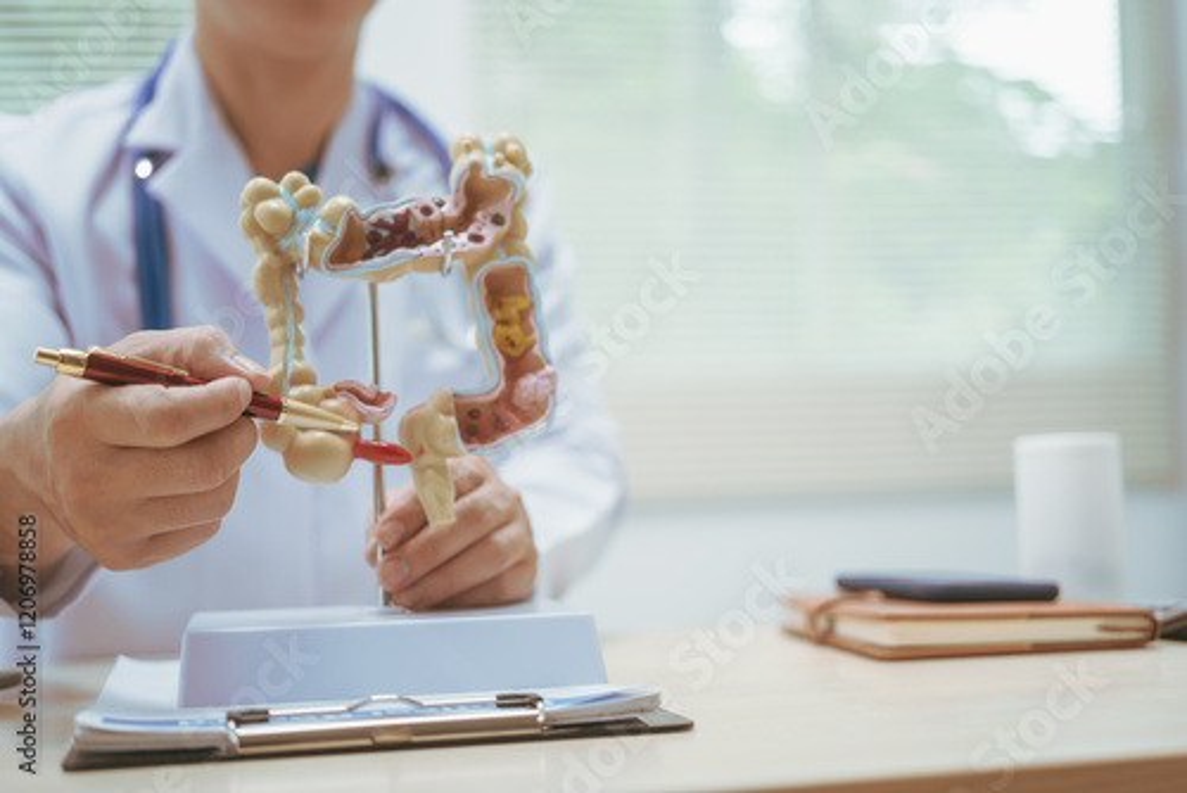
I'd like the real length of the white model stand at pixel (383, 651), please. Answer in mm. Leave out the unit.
176

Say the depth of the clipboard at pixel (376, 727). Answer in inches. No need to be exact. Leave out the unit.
27

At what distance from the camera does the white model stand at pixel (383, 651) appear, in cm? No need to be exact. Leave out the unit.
75

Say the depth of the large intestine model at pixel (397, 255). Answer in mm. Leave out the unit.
774

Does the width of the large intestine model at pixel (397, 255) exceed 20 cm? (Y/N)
N.

